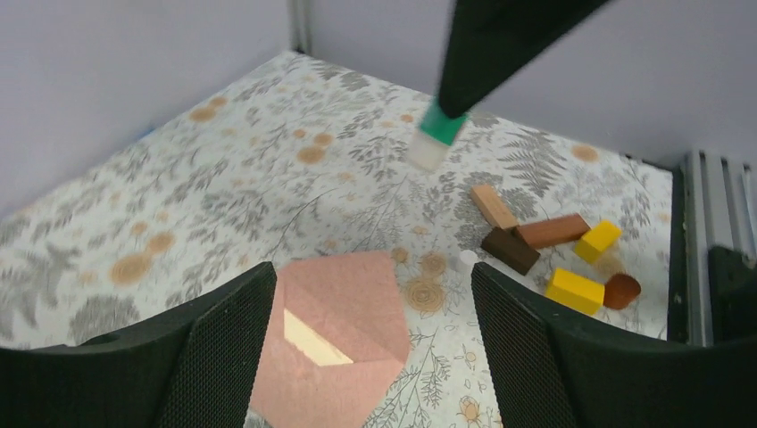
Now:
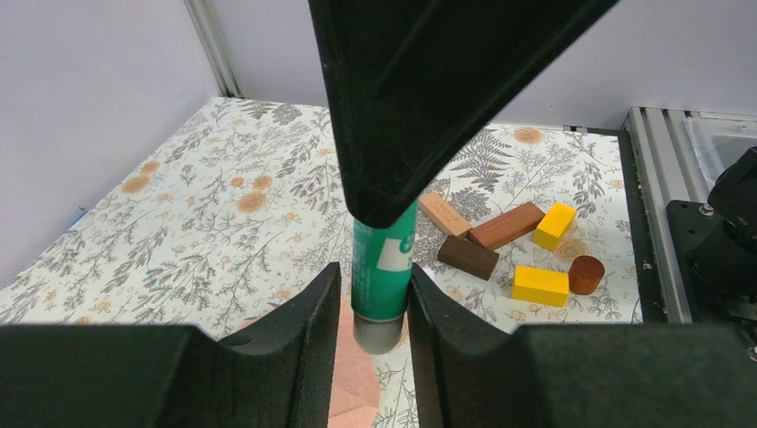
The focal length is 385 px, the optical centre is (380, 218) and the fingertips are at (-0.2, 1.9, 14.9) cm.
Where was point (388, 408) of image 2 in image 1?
[414, 367]
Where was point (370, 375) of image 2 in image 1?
[403, 334]
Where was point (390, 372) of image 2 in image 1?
[420, 335]
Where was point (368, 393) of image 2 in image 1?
[398, 349]
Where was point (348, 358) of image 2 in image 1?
[384, 312]
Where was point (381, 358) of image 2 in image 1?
[414, 322]
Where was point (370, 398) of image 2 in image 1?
[400, 354]
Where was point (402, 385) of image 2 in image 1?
[430, 350]
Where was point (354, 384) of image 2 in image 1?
[387, 338]
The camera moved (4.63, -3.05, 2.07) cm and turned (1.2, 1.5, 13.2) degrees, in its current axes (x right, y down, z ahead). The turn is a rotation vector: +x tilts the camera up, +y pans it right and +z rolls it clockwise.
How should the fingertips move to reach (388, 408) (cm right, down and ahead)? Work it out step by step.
In image 1: (414, 367)
Lens distortion: small
Corrected for the turn = (414, 367) rotated by (-1.2, -1.5, -13.2) degrees = (438, 365)
Shift in x = 438 - 388 = 50 px
Pixels from centre = 438 - 380 = 58 px
Depth = (focal length × move right - pixels from centre × move ahead) / shift = (385 × 4.63 - 58 × 2.07) / 50 = (1782.55 - 120.06) / 50 = 1662.49 / 50 = 33.2 cm
Right of the camera ≈ 0.7 cm
Down from the camera ≈ 16.6 cm
From the fingertips = (right, down, depth) - fingertips = (0.7, 16.6, 33.2) - (-0.2, 1.9, 14.9) = (0.9, 14.7, 18.3) cm
Between the fingers? no
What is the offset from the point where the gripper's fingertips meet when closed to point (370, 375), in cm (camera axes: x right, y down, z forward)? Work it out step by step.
In image 1: (403, 334)
Lens distortion: small
Corrected for the turn = (403, 334) rotated by (-1.2, -1.5, -13.2) degrees = (420, 335)
Shift in x = 420 - 370 = 50 px
Pixels from centre = 420 - 380 = 40 px
Depth = (focal length × move right - pixels from centre × move ahead) / shift = (385 × 4.63 - 40 × 2.07) / 50 = (1782.55 - 82.8) / 50 = 1699.75 / 50 = 34.0 cm
Right of the camera ≈ -0.8 cm
Down from the camera ≈ 14.0 cm
From the fingertips = (right, down, depth) - fingertips = (-0.8, 14.0, 34.0) - (-0.2, 1.9, 14.9) = (-0.6, 12.1, 19.1) cm
Between the fingers? no
